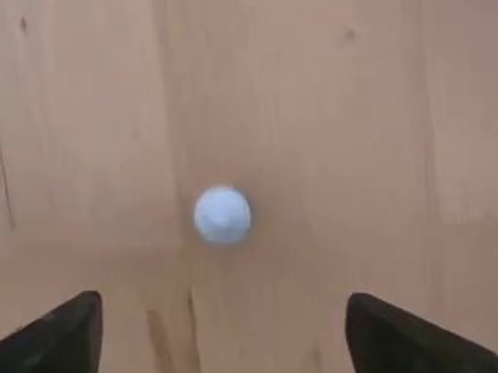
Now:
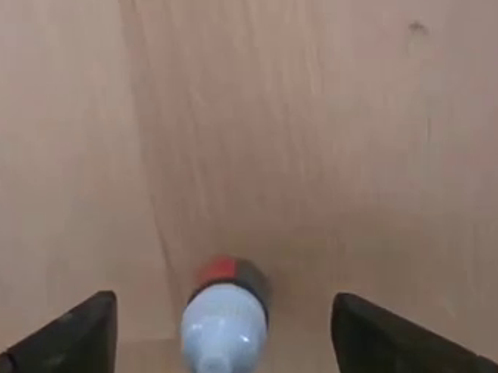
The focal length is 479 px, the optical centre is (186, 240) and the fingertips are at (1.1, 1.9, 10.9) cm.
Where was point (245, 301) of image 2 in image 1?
[237, 196]
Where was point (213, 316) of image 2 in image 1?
[218, 200]
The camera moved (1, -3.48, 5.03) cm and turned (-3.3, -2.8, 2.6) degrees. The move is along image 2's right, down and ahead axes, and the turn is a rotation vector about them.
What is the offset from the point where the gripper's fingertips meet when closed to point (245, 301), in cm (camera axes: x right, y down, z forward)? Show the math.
Match in image 1: (237, 196)
Lens distortion: small
Corrected for the turn = (237, 196) rotated by (3.3, 2.8, -2.6) degrees = (259, 165)
Shift in y = 165 − 301 = -136 px
Pixels from centre = 165 − 240 = -75 px
Depth = (focal length × move down − pixels from centre × move ahead) / shift = (479 × (-3.48) − (-75) × 5.03) / (-136) = (-1666.92 − (-377.25)) / (-136) = -1289.67 / (-136) = 9.5 cm
Right of the camera = (x − centre x) × depth / focal length = (245 − 186) × 9.5 / 479 = 1.2 cm
Down from the camera = (y − centre y) × depth / focal length = (301 − 240) × 9.5 / 479 = 1.2 cm
From the fingertips = (right, down, depth) − fingertips = (1.2, 1.2, 9.5) − (1.1, 1.9, 10.9) = (0.1, -0.7, -1.4) cm
If I closed now, would that point be between the fingertips? maybe
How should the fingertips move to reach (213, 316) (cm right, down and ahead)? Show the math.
Match in image 1: (218, 200)
Lens distortion: small
Corrected for the turn = (218, 200) rotated by (3.3, 2.8, -2.6) degrees = (239, 170)
Shift in y = 170 − 316 = -146 px
Pixels from centre = 170 − 240 = -70 px
Depth = (focal length × move down − pixels from centre × move ahead) / shift = (479 × (-3.48) − (-70) × 5.03) / (-146) = (-1666.92 − (-352.1)) / (-146) = -1314.82 / (-146) = 9.0 cm
Right of the camera = (x − centre x) × depth / focal length = (213 − 186) × 9.0 / 479 = 0.5 cm
Down from the camera = (y − centre y) × depth / focal length = (316 − 240) × 9.0 / 479 = 1.4 cm
From the fingertips = (right, down, depth) − fingertips = (0.5, 1.4, 9.0) − (1.1, 1.9, 10.9) = (-0.6, -0.5, -1.9) cm
If I closed now, would that point be between the fingertips? maybe
